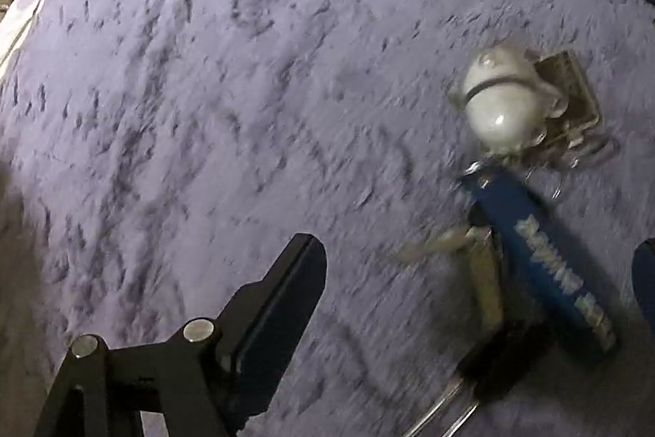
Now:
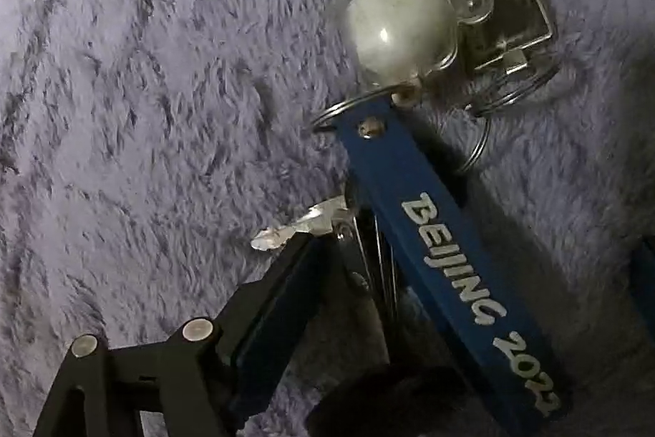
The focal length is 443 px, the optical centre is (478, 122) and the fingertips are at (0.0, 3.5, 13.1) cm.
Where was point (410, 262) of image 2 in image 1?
[521, 260]
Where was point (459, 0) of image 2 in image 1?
[547, 100]
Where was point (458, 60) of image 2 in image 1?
[544, 138]
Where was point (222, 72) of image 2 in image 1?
[370, 134]
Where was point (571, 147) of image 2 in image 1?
[612, 190]
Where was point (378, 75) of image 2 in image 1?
[492, 145]
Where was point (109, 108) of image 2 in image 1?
[257, 153]
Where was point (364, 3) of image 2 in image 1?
[484, 99]
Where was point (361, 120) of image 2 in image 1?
[482, 173]
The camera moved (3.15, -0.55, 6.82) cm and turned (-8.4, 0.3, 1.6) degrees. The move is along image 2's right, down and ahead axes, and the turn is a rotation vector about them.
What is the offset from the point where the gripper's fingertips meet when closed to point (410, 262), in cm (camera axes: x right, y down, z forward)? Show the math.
Same point in image 1: (521, 260)
Lens distortion: small
With the camera's turn undone = (521, 260) rotated by (8.4, -0.3, -1.6) degrees = (520, 190)
Shift in x = 520 - 410 = 110 px
Pixels from centre = 520 - 478 = 42 px
Depth = (focal length * move right - pixels from centre * move ahead) / shift = (443 * 3.15 - 42 * 6.82) / 110 = (1395.45 - 286.44) / 110 = 1109.01 / 110 = 10.1 cm
Right of the camera = (x - centre x) * depth / focal length = (410 - 478) * 10.1 / 443 = -1.6 cm
Down from the camera = (y - centre y) * depth / focal length = (262 - 122) * 10.1 / 443 = 3.2 cm
Offset = (right, down, depth) - fingertips = (-1.6, 3.2, 10.1) - (0.0, 3.5, 13.1) = (-1.6, -0.3, -3.0) cm
Is that point where the fingertips would close? maybe
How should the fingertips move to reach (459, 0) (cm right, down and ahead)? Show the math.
Same point in image 1: (547, 100)
Lens distortion: small
With the camera's turn undone = (547, 100) rotated by (8.4, -0.3, -1.6) degrees = (544, 32)
Shift in x = 544 - 459 = 85 px
Pixels from centre = 544 - 478 = 66 px
Depth = (focal length * move right - pixels from centre * move ahead) / shift = (443 * 3.15 - 66 * 6.82) / 85 = (1395.45 - 450.12) / 85 = 945.33 / 85 = 11.1 cm
Right of the camera = (x - centre x) * depth / focal length = (459 - 478) * 11.1 / 443 = -0.5 cm
Down from the camera = (y - centre y) * depth / focal length = (0 - 122) * 11.1 / 443 = -3.1 cm
Offset = (right, down, depth) - fingertips = (-0.5, -3.1, 11.1) - (0.0, 3.5, 13.1) = (-0.5, -6.6, -2.0) cm
Is that point where the fingertips would close? no
